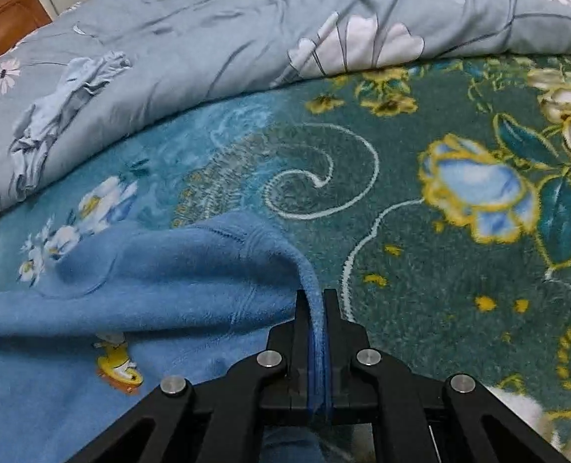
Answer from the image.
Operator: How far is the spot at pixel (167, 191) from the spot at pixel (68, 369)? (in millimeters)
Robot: 163 mm.
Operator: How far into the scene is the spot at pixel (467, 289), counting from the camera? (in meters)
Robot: 0.13 m.
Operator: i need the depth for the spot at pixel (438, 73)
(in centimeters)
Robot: 22 cm.
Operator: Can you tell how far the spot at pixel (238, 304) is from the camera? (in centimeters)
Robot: 12 cm.
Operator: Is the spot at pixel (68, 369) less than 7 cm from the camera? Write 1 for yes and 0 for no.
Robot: 0
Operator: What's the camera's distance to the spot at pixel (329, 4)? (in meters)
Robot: 0.26 m.
